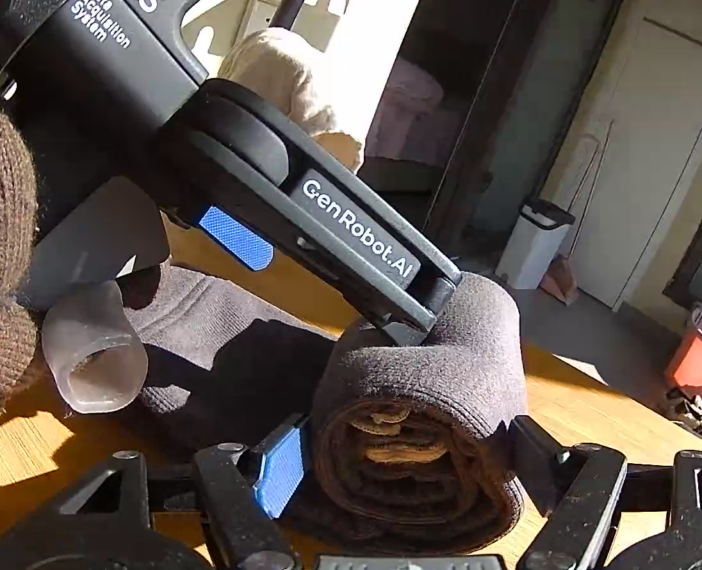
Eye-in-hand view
Say which is more distant from the camera: pixel (130, 448) or pixel (517, 144).

Pixel (517, 144) is more distant.

Could you estimate how far pixel (635, 245) is from the camera?

It's 7.0 ft away.

Which is farther away in this picture, pixel (66, 289) or pixel (495, 82)?

Pixel (495, 82) is more distant.

Need depth of pixel (524, 435) from the camera.

The depth is 0.4 ft.

Judging from the image, how far is pixel (130, 448) from pixel (495, 82)?

Estimated: 5.7 ft.

